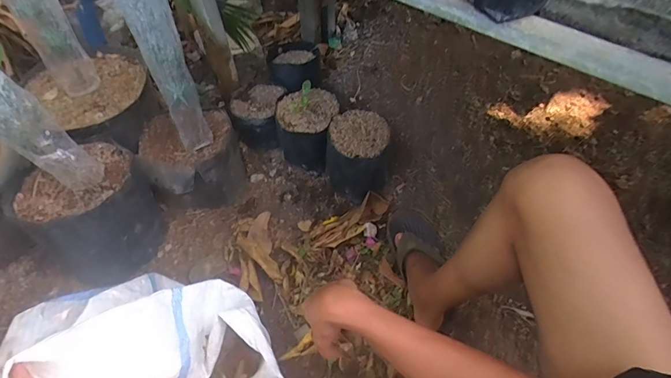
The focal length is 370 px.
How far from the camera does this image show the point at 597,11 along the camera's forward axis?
0.373 meters

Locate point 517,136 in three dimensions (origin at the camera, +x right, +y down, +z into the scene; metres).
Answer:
(0.490, -0.143, 1.008)

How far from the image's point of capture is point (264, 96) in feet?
3.198

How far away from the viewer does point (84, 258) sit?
0.716 m

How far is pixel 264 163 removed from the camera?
97.9cm

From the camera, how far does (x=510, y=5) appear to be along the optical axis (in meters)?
0.357

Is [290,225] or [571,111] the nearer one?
[290,225]

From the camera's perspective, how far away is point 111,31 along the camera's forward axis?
2.994 ft

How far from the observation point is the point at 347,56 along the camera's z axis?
125.7cm

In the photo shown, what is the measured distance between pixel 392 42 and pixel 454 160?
508 mm

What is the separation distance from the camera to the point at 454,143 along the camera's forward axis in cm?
100.5

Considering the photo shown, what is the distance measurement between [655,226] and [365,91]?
77.8 cm

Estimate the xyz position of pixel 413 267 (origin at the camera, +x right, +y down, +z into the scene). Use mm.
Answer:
(152, 152, 724)

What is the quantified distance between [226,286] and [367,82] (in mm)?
763

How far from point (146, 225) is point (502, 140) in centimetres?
89.8

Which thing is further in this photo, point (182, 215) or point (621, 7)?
point (182, 215)

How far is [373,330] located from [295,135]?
1.818 feet

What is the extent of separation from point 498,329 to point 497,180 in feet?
1.225

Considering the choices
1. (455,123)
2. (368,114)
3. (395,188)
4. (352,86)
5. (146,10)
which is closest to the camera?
(146,10)

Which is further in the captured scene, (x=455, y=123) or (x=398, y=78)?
(x=398, y=78)

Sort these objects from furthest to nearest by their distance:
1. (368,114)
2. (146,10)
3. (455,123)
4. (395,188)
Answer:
(455,123)
(395,188)
(368,114)
(146,10)

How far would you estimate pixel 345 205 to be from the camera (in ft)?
3.001

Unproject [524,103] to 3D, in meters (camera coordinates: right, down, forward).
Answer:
(0.537, -0.243, 1.064)
